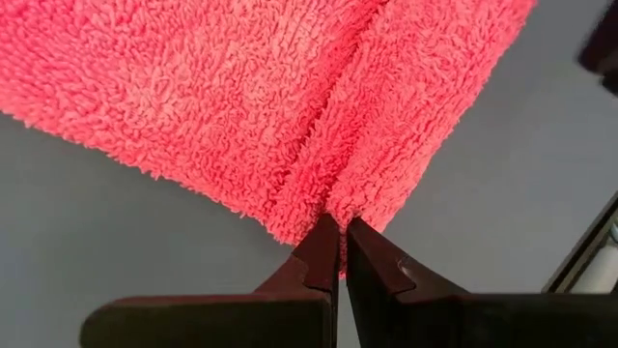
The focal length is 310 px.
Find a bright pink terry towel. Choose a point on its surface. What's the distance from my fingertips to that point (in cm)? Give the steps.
Where the fingertips would meet: at (340, 231), depth ≈ 11.0 cm
Bright pink terry towel: at (284, 102), depth ≈ 11.4 cm
Ahead = object depth - fingertip depth = 11.4 - 11.0 = 0.4 cm
Right of the fingertips ≈ -2.0 cm
Down from the fingertips ≈ -4.6 cm
Straight-line distance = sqrt(ahead^2 + right^2 + down^2) = sqrt(0.4^2 + (-2.0)^2 + (-4.6)^2) = 5.0 cm
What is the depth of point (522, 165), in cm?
18.0
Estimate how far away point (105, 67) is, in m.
0.096
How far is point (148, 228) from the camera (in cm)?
11.2
